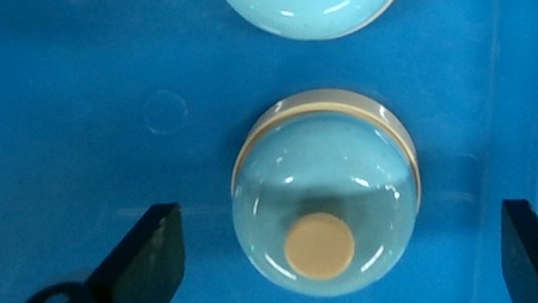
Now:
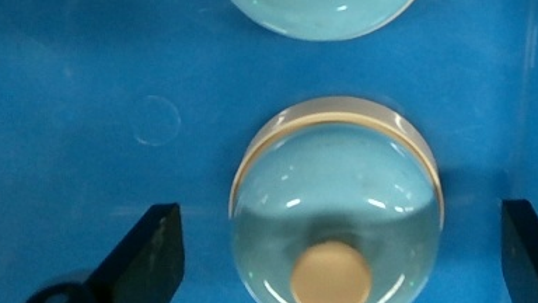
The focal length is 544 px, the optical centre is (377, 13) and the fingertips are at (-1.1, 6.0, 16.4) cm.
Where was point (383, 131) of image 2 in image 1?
[367, 119]
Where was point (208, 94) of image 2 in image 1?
[212, 88]
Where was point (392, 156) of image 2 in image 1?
[375, 140]
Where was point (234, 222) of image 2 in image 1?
[236, 200]
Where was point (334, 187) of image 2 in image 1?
[323, 167]
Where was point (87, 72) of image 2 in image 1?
[102, 70]
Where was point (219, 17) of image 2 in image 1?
[221, 20]
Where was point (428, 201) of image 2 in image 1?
[405, 180]
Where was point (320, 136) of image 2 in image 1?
[310, 123]
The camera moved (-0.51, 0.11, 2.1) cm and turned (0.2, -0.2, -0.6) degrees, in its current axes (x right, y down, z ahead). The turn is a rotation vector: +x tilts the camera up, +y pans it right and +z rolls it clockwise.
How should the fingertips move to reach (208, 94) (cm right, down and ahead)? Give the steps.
Match in image 1: (212, 88)
Lens distortion: small
Corrected for the turn = (212, 88) rotated by (-0.2, 0.2, 0.6) degrees = (213, 88)
Parallax in y = 88 − 94 = -6 px, too small to triangulate
Depth ≈ 16.5 cm
Right of the camera = (x − centre x) × depth / focal length = (208 − 377) × 16.5 / 544 = -5.1 cm
Down from the camera = (y − centre y) × depth / focal length = (94 − 13) × 16.5 / 544 = 2.5 cm
From the fingertips = (right, down, depth) − fingertips = (-5.1, 2.5, 16.5) − (-1.1, 6.0, 16.4) = (-4.0, -3.5, 0.1) cm
Between the fingers? no
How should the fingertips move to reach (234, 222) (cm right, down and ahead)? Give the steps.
Match in image 1: (236, 200)
Lens distortion: small
Corrected for the turn = (236, 200) rotated by (-0.2, 0.2, 0.6) degrees = (236, 200)
Parallax in y = 200 − 222 = -22 px
Pixels from centre = 200 − 13 = 187 px
Depth = (focal length × move down − pixels from centre × move ahead) / parallax = (544 × 0.11 − 187 × 2.1) / (-22) = (59.84 − 392.7) / (-22) = -332.86 / (-22) = 15.1 cm
Right of the camera = (x − centre x) × depth / focal length = (234 − 377) × 15.1 / 544 = -4.0 cm
Down from the camera = (y − centre y) × depth / focal length = (222 − 13) × 15.1 / 544 = 5.8 cm
From the fingertips = (right, down, depth) − fingertips = (-4.0, 5.8, 15.1) − (-1.1, 6.0, 16.4) = (-2.9, -0.2, -1.3) cm
Between the fingers? maybe
